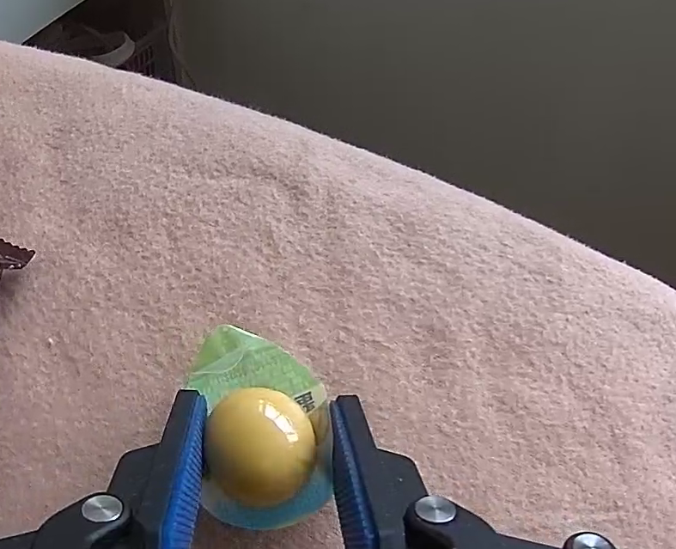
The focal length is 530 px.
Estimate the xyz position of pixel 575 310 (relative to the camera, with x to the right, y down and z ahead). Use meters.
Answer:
(0.079, 0.012, 0.163)

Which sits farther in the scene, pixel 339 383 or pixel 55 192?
pixel 55 192

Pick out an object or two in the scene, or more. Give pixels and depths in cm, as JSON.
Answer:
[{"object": "green-blue blister pack", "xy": [262, 446], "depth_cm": 10.4}]

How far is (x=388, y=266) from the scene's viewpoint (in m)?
0.167

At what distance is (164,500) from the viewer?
0.076 metres

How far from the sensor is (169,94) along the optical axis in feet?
0.691

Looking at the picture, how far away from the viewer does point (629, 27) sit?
17.82 inches

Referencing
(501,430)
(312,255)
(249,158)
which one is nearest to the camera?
(501,430)

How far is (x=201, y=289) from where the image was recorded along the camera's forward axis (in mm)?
156

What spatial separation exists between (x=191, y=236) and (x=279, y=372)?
64mm

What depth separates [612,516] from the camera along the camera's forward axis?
12.6 centimetres

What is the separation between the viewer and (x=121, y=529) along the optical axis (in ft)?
0.229

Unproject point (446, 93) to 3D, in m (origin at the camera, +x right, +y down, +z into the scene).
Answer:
(0.138, -0.222, 0.621)

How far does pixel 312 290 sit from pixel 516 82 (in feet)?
1.689

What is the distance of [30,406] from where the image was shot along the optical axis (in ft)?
0.423

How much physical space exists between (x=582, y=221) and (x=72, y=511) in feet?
2.336

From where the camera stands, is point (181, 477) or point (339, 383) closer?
point (181, 477)

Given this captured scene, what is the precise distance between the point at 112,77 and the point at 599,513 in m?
0.253
